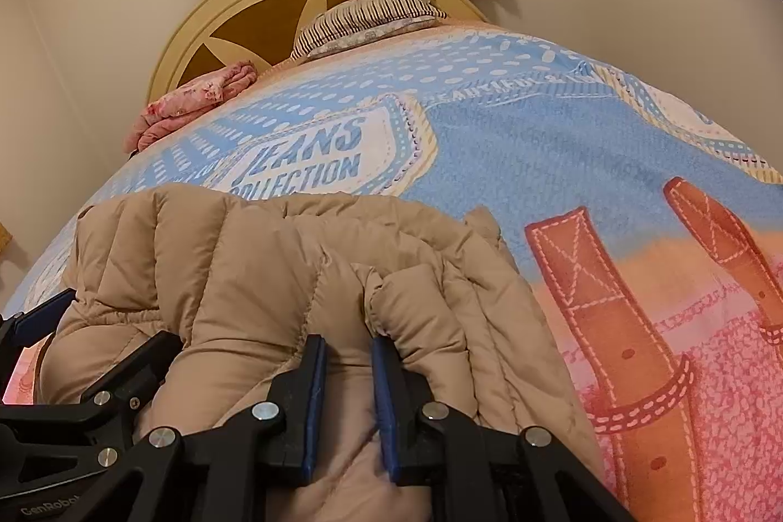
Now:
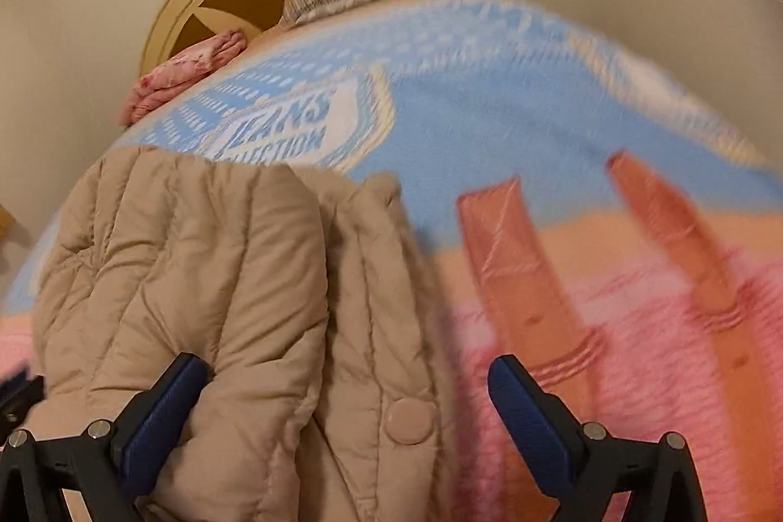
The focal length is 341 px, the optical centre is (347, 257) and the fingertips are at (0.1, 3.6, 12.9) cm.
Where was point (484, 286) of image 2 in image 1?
[574, 321]
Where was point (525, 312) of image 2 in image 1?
[619, 346]
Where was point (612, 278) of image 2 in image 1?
[690, 303]
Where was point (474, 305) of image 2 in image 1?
[568, 342]
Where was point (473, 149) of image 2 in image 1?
[530, 177]
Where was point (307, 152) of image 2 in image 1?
[342, 179]
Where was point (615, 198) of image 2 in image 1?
[678, 225]
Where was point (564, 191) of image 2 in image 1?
[630, 219]
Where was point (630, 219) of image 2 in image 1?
[695, 244]
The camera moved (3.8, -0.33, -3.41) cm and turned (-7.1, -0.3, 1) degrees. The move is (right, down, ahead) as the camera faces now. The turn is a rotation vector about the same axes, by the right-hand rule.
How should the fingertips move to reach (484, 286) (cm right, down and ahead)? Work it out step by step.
In image 1: (574, 321)
Lens distortion: too large to triangulate
Depth by eye ≈ 17.6 cm
Right of the camera ≈ 7.5 cm
Down from the camera ≈ 1.6 cm
From the fingertips = (right, down, depth) - fingertips = (7.5, 1.6, 17.6) - (0.1, 3.6, 12.9) = (7.4, -2.0, 4.7) cm
If I closed now, would that point be between the fingertips? no
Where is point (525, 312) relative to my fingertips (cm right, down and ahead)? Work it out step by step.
In image 1: (619, 346)
Lens distortion: too large to triangulate
Depth by eye ≈ 15.5 cm
Right of the camera ≈ 9.1 cm
Down from the camera ≈ 2.8 cm
From the fingertips = (right, down, depth) - fingertips = (9.1, 2.8, 15.5) - (0.1, 3.6, 12.9) = (9.0, -0.8, 2.6) cm
If I closed now, would that point be between the fingertips? no
